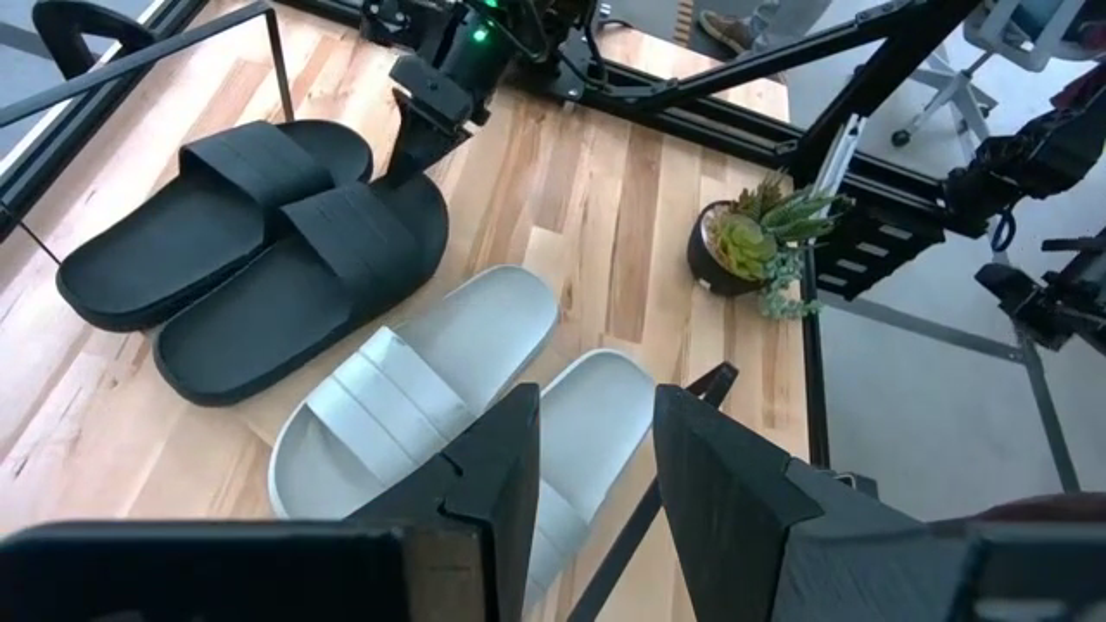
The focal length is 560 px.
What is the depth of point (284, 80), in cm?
45.0
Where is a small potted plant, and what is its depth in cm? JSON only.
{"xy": [754, 232], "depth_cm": 54.9}
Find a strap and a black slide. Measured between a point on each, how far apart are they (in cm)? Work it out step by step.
Strap: pixel (251, 154), depth ~ 40.9 cm
Black slide: pixel (194, 234), depth ~ 41.1 cm
Offset across the image ~ 7.3 cm
Depth offset = 41.1 - 40.9 = 0.2 cm
Total distance = sqrt(offset across the image**2 + depth offset**2) = sqrt(7.3**2 + 0.2**2) = 7.3 cm
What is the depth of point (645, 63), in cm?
75.6
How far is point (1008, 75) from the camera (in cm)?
244.2
